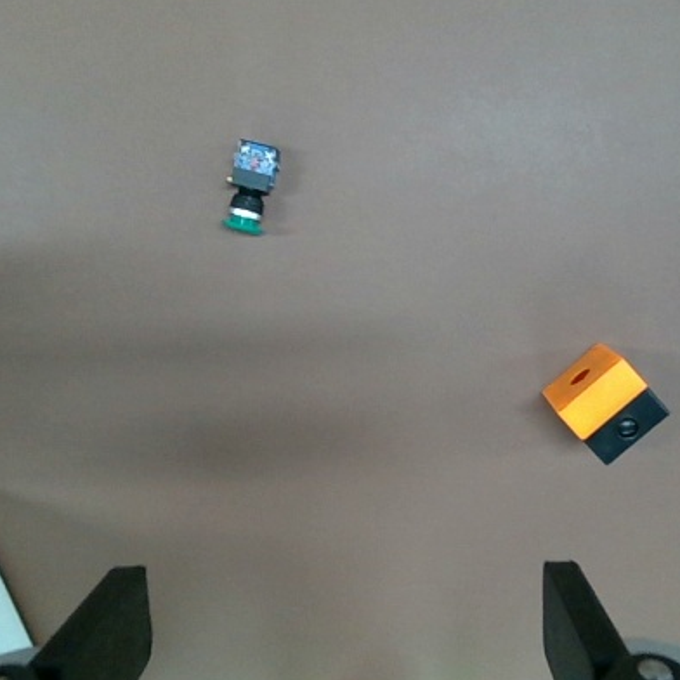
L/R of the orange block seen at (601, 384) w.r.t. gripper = Right
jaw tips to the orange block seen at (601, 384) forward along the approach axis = 0.395 m
